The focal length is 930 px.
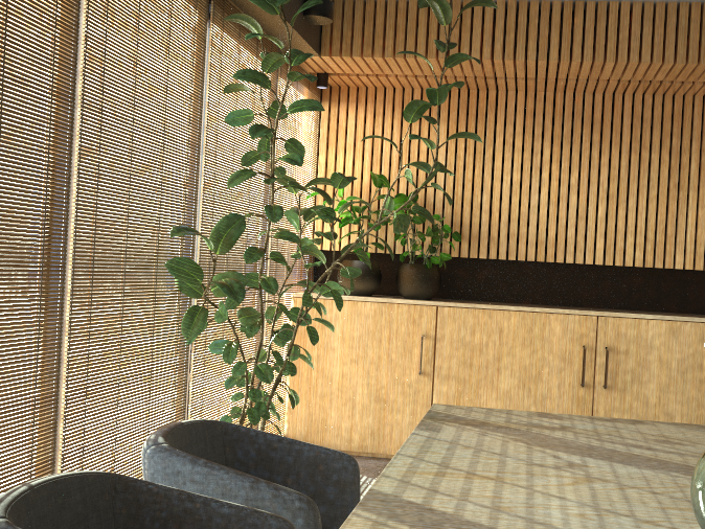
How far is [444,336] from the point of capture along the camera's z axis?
7267 mm

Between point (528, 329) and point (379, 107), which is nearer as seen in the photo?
point (528, 329)

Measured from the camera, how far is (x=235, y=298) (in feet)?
15.3

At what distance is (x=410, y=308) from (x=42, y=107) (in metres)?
4.17

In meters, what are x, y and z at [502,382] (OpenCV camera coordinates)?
(1.17, 0.92, 7.18)

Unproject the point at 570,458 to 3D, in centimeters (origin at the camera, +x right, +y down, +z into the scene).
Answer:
(70, 63, 297)

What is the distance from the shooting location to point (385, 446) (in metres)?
7.34

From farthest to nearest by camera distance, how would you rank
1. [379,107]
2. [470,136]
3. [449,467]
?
[379,107], [470,136], [449,467]

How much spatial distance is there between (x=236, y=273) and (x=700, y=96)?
454 cm

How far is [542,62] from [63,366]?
4220 mm

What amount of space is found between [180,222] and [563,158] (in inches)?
151

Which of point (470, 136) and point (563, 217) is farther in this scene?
point (563, 217)

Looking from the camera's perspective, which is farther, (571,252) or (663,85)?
(571,252)

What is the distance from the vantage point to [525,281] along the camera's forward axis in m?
7.95

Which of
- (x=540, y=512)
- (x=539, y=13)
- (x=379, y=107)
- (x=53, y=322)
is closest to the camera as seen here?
(x=540, y=512)

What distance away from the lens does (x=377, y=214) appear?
8.00 meters

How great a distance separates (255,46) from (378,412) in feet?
9.81

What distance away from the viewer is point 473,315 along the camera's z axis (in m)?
7.22

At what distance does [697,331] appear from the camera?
22.7 feet

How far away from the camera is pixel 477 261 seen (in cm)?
803

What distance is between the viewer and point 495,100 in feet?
25.6

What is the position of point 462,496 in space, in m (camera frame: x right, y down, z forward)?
(0.29, 0.60, 2.39)

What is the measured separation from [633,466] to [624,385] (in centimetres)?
430
